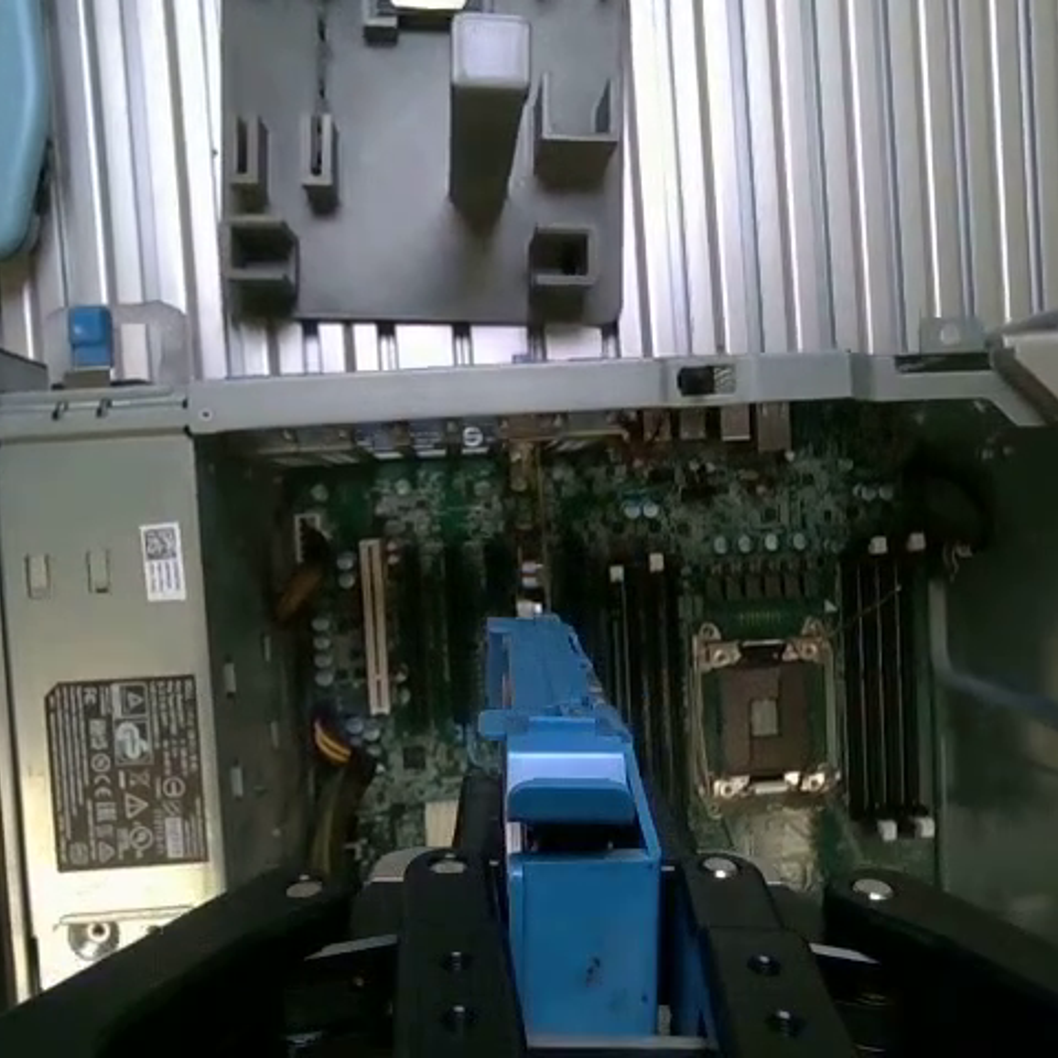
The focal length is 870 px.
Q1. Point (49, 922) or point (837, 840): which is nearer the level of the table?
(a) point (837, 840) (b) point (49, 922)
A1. (a) point (837, 840)

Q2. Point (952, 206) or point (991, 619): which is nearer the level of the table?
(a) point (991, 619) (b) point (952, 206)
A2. (b) point (952, 206)

